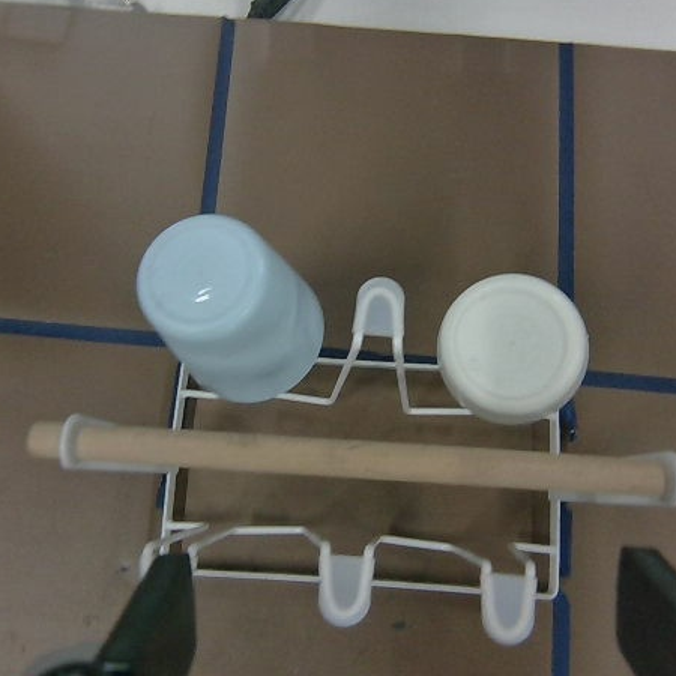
Query: The white cup at x=224, y=301 is how far from the camera?
(A) 136 millimetres
(B) 584 millimetres
(C) 282 millimetres
(D) 66 millimetres
Result: C
Query: How about the white cup at x=224, y=301, does it exceed 32 millimetres across?
(A) No
(B) Yes
Result: B
